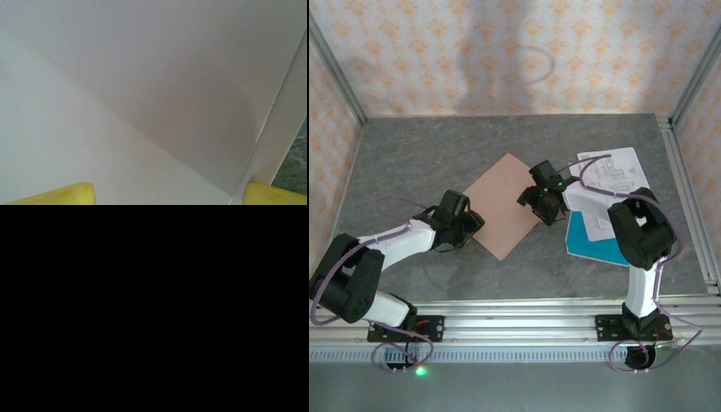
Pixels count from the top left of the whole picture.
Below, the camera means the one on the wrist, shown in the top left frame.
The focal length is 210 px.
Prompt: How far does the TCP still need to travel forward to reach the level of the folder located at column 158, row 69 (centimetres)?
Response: 2.0

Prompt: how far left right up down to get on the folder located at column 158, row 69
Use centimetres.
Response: 0.6 to the left, 5.1 up

